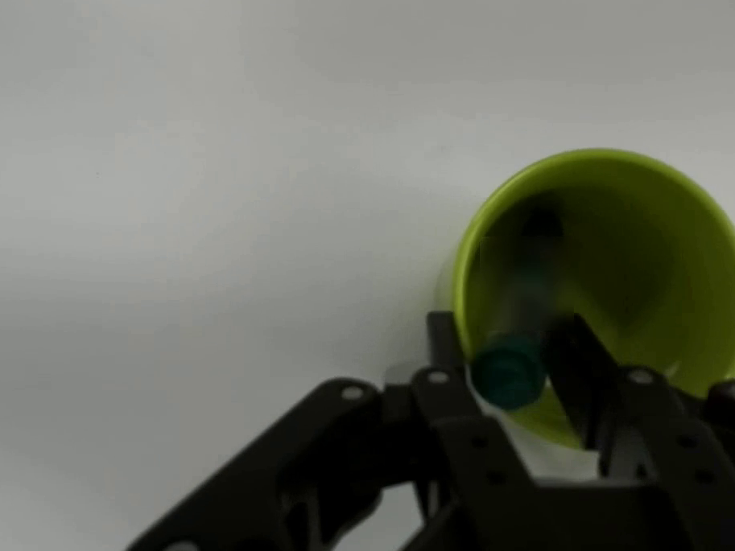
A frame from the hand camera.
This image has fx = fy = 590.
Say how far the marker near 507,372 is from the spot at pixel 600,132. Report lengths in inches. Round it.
Roughly 6 in.
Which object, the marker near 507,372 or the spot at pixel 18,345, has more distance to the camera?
I think the spot at pixel 18,345.
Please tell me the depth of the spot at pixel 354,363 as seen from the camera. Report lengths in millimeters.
Depth: 257 mm.
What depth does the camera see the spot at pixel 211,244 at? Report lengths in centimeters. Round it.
I'd estimate 26 cm.
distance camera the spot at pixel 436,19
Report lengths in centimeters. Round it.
The depth is 26 cm.
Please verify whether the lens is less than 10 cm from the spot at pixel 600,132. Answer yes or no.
no
